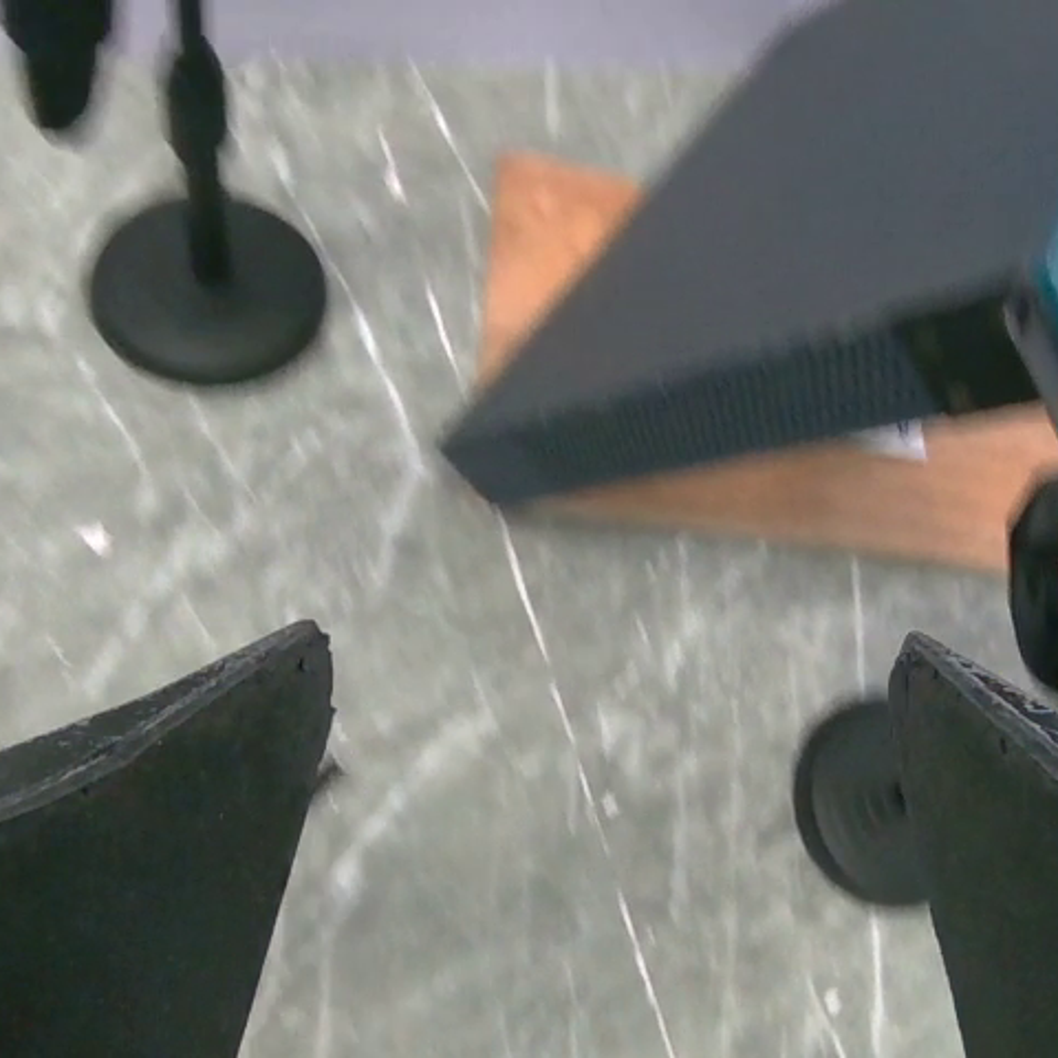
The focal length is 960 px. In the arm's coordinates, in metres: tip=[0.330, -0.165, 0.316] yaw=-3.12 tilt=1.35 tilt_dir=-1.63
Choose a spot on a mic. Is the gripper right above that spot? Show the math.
Mic: at (62, 93)
Spot straight below the gripper: (383, 859)
Gap right in the picture ≈ -0.143 m
Gap up in the picture ≈ 0.193 m
Picture right, in the arm's axes = (cos(yaw), sin(yaw)) = (cos(-3.12), sin(-3.12)) = (-1.000, -0.022)
Picture up, in the arm's axes = (-sin(yaw), cos(yaw)) = (0.022, -1.000)
Move = gap right * picture right + gap up * picture up = -0.143 * (-1.000, -0.022) + 0.193 * (0.022, -1.000) = (0.147, -0.190) m
Target = tip + move = (0.330, -0.165) + (0.147, -0.190) = (0.477, -0.355) m
Distance to move = sqrt(0.147^2 + (-0.190)^2) = 0.240 m
Lined up (within 0.02 m)? 0.240 >= 0.02, so no
